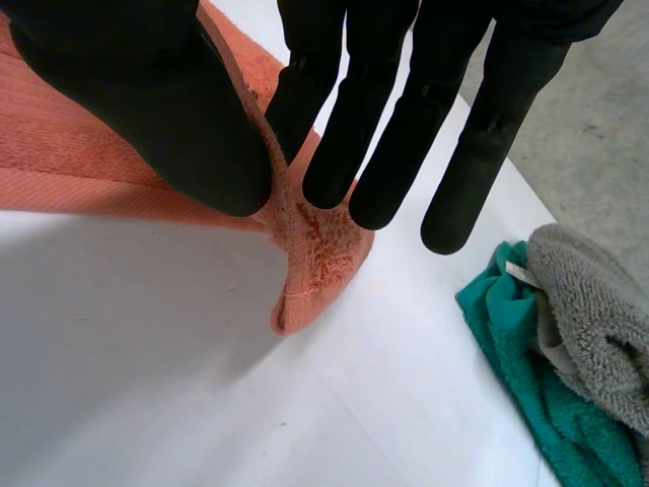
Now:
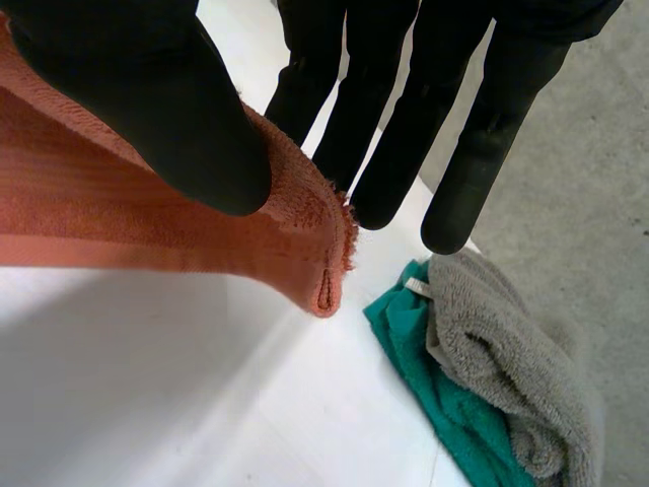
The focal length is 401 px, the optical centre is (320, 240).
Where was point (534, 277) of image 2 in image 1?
[632, 269]
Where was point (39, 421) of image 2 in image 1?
[105, 413]
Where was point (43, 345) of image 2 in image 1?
[109, 319]
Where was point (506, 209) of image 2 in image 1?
[605, 189]
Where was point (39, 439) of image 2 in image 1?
[105, 436]
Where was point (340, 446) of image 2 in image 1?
[437, 458]
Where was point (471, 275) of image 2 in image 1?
[593, 263]
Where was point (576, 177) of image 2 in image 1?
out of view
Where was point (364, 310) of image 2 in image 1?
[456, 296]
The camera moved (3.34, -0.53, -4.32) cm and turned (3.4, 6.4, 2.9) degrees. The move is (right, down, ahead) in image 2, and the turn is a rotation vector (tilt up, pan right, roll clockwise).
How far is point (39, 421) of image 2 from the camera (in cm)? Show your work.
In image 1: (105, 413)
Lens distortion: small
Without the rotation = (105, 413) rotated by (-3.4, -6.4, -2.9) degrees = (46, 469)
Disparity in y = 469 - 421 = 48 px
Pixels from centre = 469 - 240 = 229 px
Depth = (focal length * move down - pixels from centre * move ahead) / disparity = (401 * (-0.53) - 229 * (-4.32)) / 48 = (-212.53 - (-989.28)) / 48 = 776.75 / 48 = 16.2 cm
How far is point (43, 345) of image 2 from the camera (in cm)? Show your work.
In image 1: (109, 319)
Lens distortion: small
Without the rotation = (109, 319) rotated by (-3.4, -6.4, -2.9) degrees = (50, 363)
Disparity in y = 363 - 345 = 18 px
Pixels from centre = 363 - 240 = 123 px
Depth = (focal length * move down - pixels from centre * move ahead) / disparity = (401 * (-0.53) - 123 * (-4.32)) / 18 = (-212.53 - (-531.36)) / 18 = 318.83 / 18 = 17.7 cm
